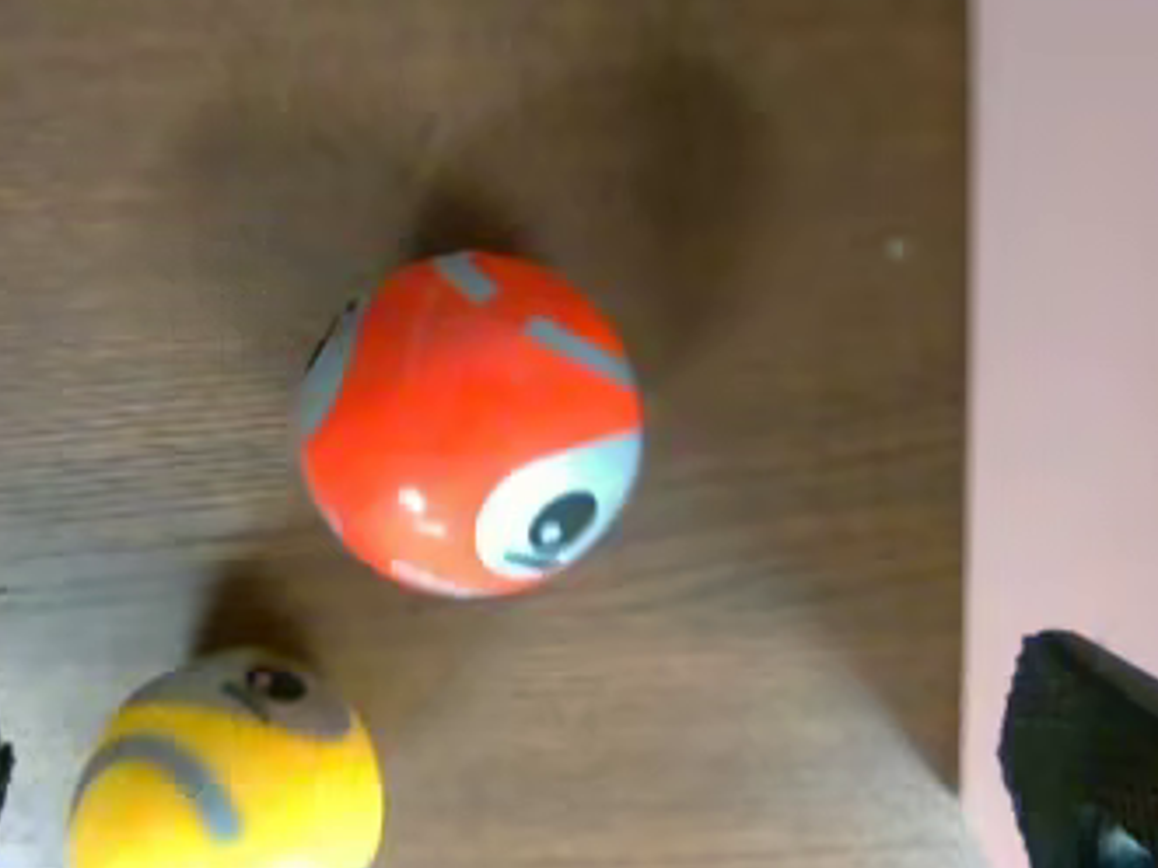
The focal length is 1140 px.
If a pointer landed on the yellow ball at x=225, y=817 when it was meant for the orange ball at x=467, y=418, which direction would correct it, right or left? right
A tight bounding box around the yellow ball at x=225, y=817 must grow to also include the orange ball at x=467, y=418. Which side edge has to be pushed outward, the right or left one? right
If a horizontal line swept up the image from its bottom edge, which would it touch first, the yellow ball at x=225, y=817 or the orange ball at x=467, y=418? the yellow ball
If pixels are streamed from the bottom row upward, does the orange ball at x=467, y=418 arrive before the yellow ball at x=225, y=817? no
